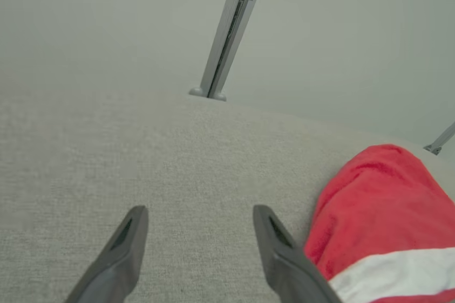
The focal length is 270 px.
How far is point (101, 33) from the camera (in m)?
0.585
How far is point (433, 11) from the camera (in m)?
0.681
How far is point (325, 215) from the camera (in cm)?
21.9
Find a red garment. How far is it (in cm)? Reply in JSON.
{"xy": [401, 255], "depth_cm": 18.9}
